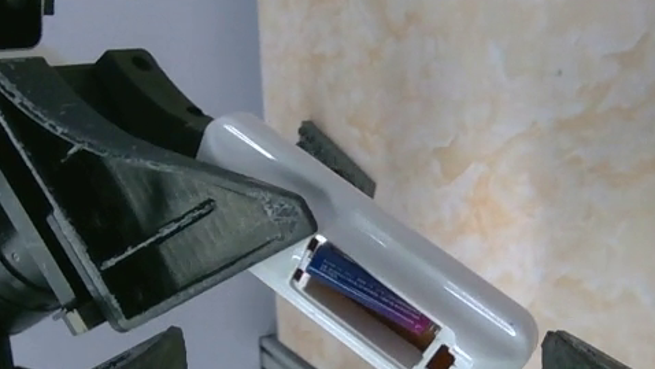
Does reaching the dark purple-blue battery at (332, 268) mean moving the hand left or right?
left
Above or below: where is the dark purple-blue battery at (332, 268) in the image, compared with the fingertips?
above
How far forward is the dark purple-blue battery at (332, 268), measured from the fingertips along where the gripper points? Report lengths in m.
0.04 meters
